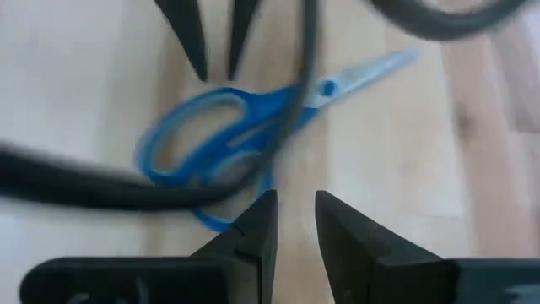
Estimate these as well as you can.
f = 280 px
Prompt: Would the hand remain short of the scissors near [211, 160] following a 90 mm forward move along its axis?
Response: No

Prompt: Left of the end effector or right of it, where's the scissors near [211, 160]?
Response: Left

